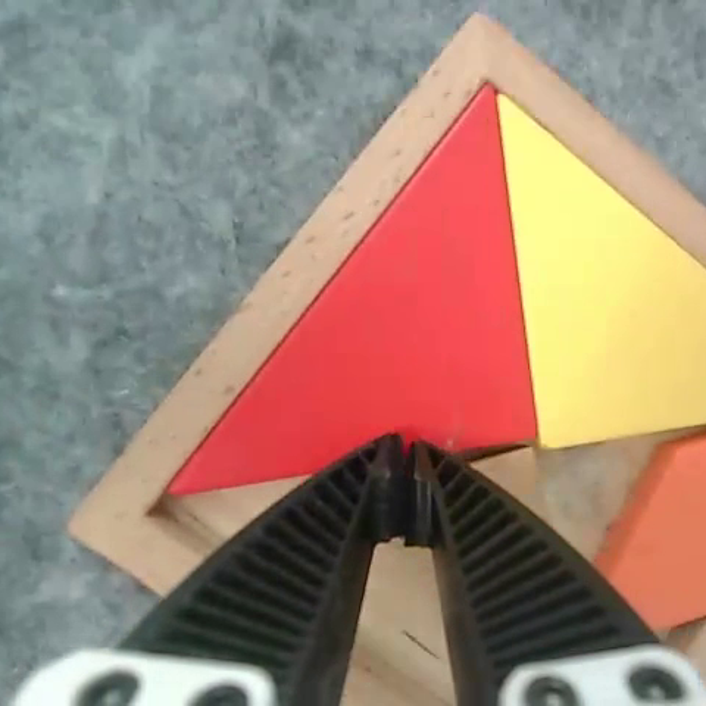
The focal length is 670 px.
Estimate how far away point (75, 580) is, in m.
0.129
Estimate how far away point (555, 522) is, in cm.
14.1
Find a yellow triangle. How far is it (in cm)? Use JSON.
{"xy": [644, 346], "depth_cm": 13.8}
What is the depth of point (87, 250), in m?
0.130
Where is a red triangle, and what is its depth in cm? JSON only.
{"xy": [409, 346], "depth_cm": 13.0}
